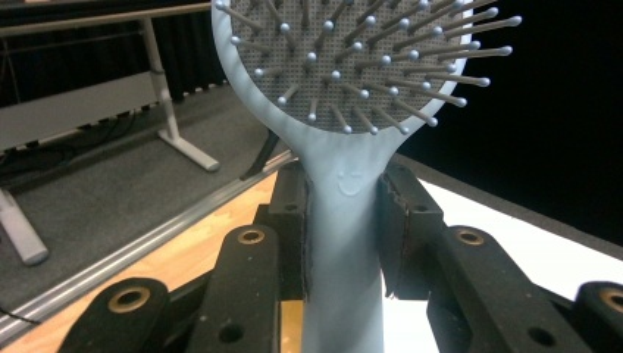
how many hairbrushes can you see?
just one
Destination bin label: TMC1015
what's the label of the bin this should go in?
TMC1015
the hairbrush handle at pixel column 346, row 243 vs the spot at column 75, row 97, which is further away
The spot at column 75, row 97 is farther.
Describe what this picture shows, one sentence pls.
A black gripper holds a light blue hairbrush upright by its handle, with a wood-look and white surface below and grey carpet and table legs behind.
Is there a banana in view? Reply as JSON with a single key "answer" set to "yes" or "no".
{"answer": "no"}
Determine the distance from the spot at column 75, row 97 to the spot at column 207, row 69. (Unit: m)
Roughly 1.09 m.
